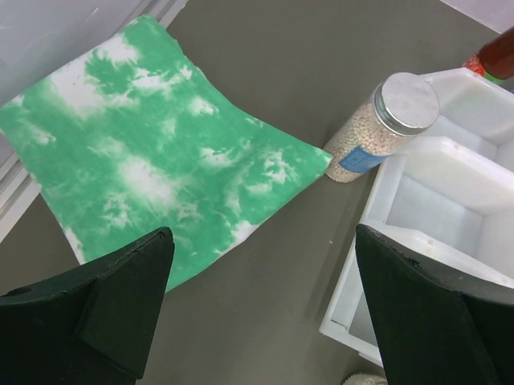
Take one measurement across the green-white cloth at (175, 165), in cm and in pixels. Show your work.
Physical size ≈ 26.2 cm
Endpoints: (94, 49), (232, 247)
Size in the image = √((232 - 94)² + (247 - 49)²) = 241 px
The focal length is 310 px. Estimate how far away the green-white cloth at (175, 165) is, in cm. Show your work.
Depth = focal length × physical size / size in the image = 310 × 26.2 / 241 = 33.7 cm
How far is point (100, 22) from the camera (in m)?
0.418
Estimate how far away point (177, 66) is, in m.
0.354
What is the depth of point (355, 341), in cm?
29.5
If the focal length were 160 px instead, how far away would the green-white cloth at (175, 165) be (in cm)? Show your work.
Depth = focal length × physical size / size in the image = 160 × 26.2 / 241 = 17.4 cm
